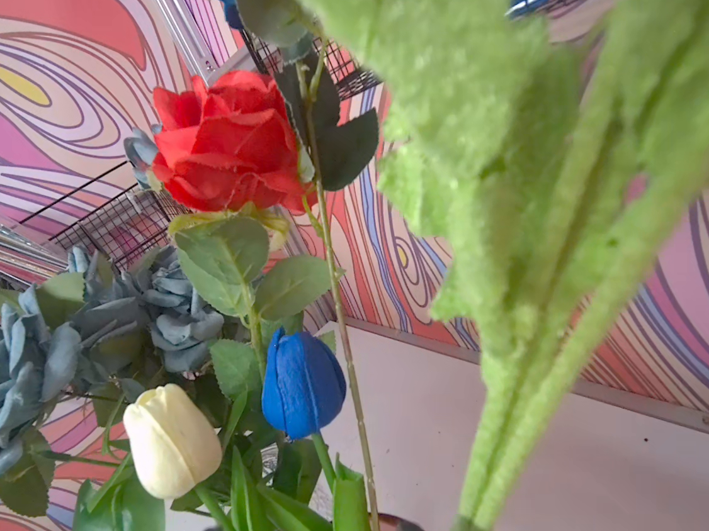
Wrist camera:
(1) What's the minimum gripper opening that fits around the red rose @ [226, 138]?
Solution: 6.2 cm
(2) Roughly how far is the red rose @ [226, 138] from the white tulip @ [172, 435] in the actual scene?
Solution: 11.9 cm
